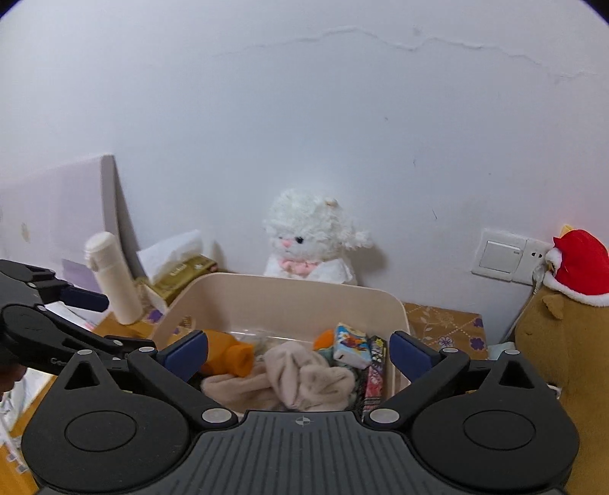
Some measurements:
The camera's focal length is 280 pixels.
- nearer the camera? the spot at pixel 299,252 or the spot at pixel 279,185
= spot at pixel 299,252
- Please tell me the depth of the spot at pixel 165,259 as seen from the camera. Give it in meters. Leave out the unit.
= 0.477
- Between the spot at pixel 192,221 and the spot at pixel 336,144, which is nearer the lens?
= spot at pixel 336,144
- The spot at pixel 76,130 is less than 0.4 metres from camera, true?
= No
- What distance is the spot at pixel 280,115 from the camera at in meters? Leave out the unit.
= 0.395
